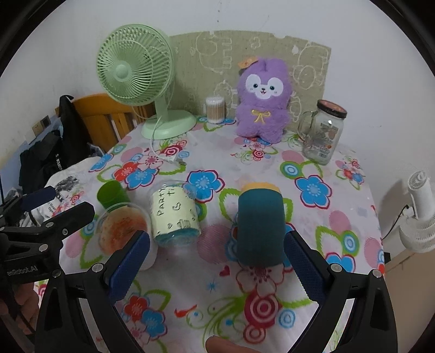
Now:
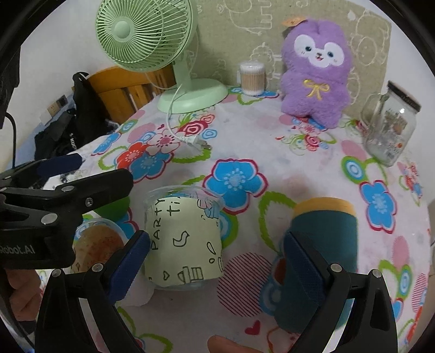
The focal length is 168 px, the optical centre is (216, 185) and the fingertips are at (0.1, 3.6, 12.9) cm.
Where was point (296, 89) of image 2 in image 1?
[246, 117]
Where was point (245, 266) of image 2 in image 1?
[214, 232]
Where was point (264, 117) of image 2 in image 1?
[223, 140]
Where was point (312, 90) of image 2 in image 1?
[257, 117]
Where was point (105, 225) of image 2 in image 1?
[125, 207]
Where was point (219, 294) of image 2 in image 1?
[199, 252]
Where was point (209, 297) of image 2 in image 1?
[192, 254]
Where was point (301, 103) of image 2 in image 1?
[250, 127]
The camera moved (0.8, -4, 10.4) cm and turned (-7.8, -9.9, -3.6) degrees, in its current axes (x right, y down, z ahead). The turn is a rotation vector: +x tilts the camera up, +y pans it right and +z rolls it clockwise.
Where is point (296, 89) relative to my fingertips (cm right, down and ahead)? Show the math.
In image 1: (246, 117)
Lens distortion: too large to triangulate
Estimated depth ≈ 23.4 cm
Right of the camera ≈ 14.0 cm
Down from the camera ≈ -16.8 cm
Offset = (right, down, depth) − fingertips = (14.0, -16.8, 23.4) − (0.1, 3.6, 12.9) = (13.9, -20.4, 10.5) cm
Between the fingers? no
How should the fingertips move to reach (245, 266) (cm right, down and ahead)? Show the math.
In image 1: (214, 232)
Lens distortion: too large to triangulate
Estimated depth ≈ 14.5 cm
Right of the camera ≈ 2.8 cm
Down from the camera ≈ 7.8 cm
Offset = (right, down, depth) − fingertips = (2.8, 7.8, 14.5) − (0.1, 3.6, 12.9) = (2.7, 4.2, 1.6) cm
Between the fingers? no
